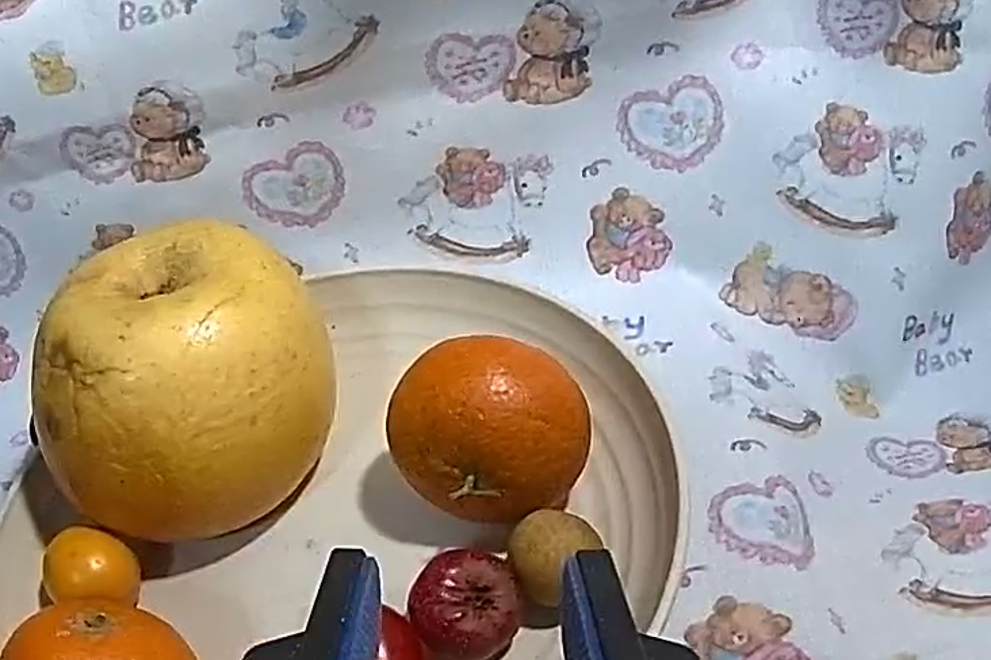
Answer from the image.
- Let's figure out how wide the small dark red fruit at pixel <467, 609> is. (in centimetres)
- 2.5 cm
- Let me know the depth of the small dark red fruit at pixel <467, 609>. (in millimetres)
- 178 mm
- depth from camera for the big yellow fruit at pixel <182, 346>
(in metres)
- 0.191 m
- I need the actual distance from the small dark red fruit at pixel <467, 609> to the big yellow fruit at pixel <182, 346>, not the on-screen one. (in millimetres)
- 91 mm
